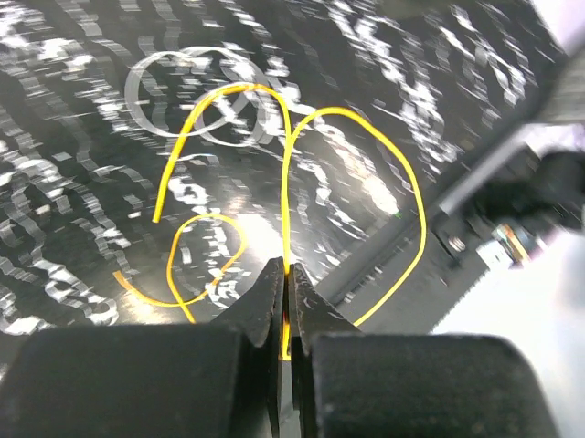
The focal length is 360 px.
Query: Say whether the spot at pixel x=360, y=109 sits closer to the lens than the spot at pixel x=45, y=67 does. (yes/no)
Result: No.
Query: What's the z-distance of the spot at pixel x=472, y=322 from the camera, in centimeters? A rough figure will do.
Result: Around 50 cm.
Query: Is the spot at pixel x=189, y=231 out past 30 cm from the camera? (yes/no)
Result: Yes.
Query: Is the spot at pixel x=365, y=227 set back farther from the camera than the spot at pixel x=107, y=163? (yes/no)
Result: Yes.
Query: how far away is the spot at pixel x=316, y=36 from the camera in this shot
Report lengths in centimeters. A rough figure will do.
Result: Around 45 cm.
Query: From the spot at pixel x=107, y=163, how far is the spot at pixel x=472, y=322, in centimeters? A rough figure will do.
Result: Around 51 cm.
